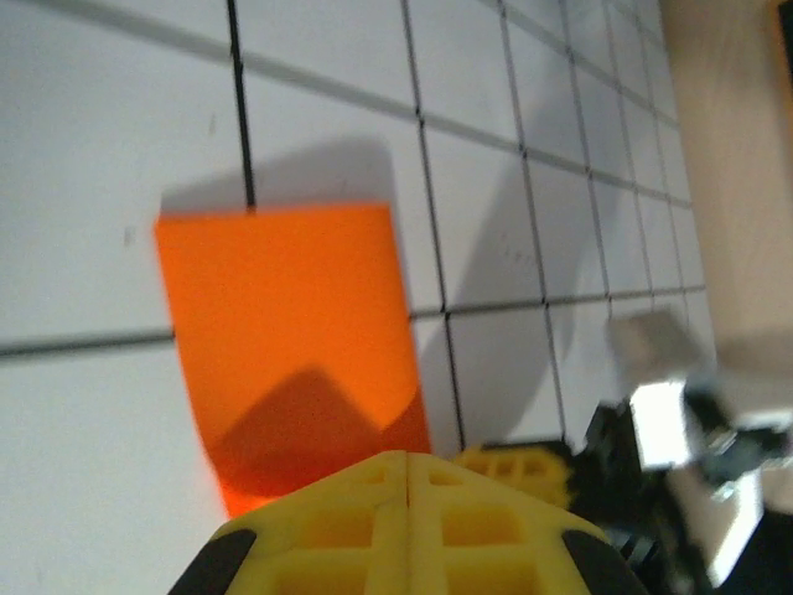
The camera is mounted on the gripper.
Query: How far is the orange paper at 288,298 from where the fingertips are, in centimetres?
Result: about 10.1 cm
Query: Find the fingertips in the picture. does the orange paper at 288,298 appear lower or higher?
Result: higher
